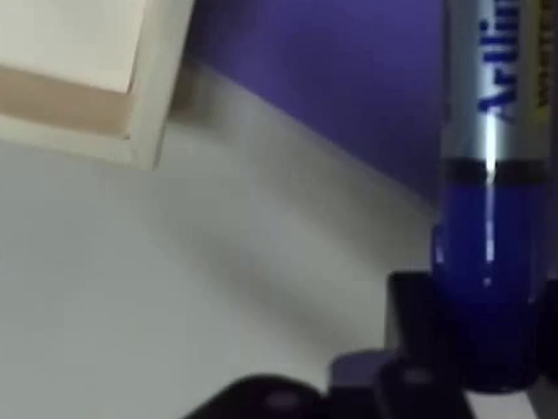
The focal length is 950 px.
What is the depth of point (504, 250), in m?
0.152
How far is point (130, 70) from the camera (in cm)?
21.1
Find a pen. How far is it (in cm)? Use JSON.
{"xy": [503, 128], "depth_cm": 14.9}
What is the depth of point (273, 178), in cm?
23.5
